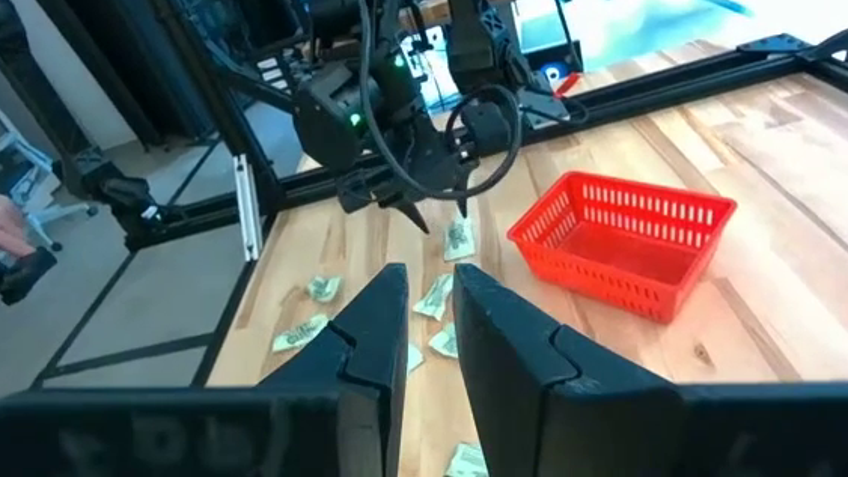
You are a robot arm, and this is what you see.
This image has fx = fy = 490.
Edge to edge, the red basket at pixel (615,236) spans 15.1 centimetres.
